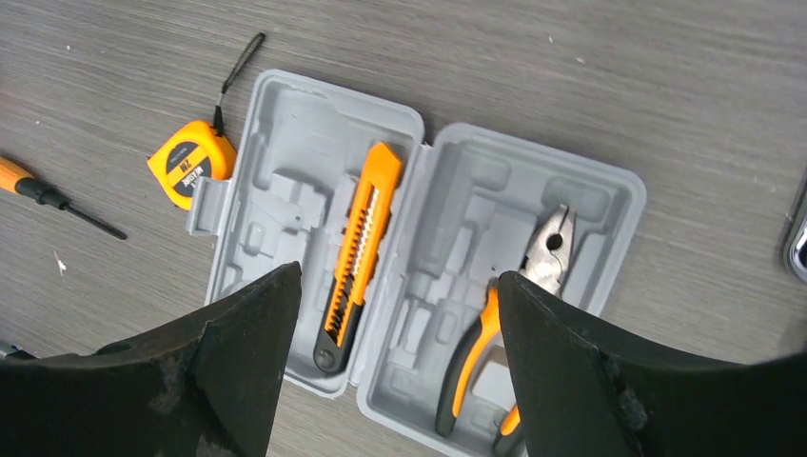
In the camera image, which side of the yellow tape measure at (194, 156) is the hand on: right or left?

right

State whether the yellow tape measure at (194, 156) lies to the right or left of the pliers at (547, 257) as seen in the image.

left

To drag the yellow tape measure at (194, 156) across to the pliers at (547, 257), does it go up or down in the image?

down

